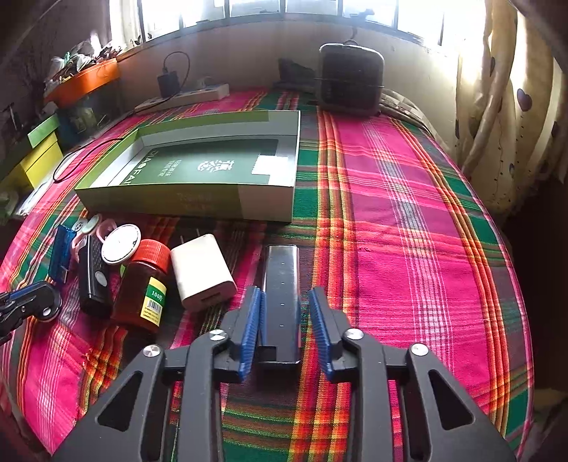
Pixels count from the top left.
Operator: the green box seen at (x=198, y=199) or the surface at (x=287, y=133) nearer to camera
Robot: green box seen at (x=198, y=199)
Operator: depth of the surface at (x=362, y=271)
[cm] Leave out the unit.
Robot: 13.8
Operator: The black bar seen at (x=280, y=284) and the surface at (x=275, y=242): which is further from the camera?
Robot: surface at (x=275, y=242)
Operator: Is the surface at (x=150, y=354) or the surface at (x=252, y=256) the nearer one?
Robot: surface at (x=150, y=354)
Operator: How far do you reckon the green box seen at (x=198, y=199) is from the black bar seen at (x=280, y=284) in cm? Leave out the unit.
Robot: 9.0
